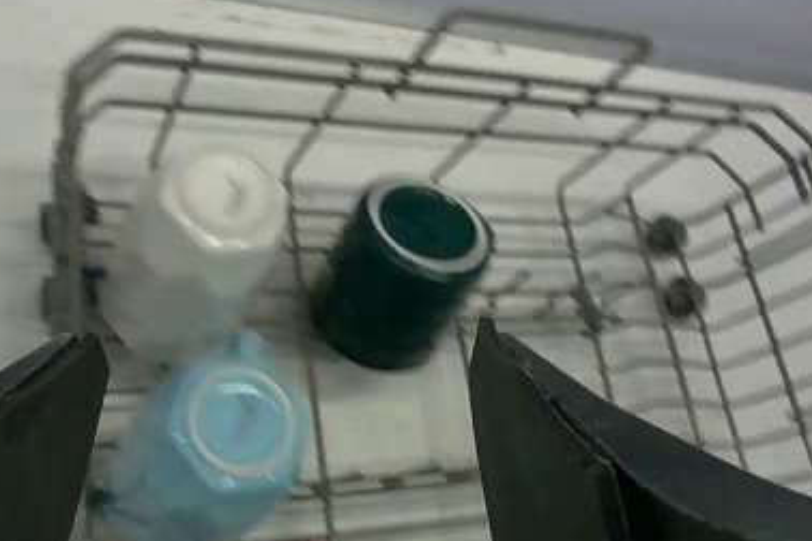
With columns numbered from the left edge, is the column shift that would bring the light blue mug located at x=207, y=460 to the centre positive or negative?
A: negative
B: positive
B

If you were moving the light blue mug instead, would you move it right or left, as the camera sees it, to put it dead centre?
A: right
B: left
A

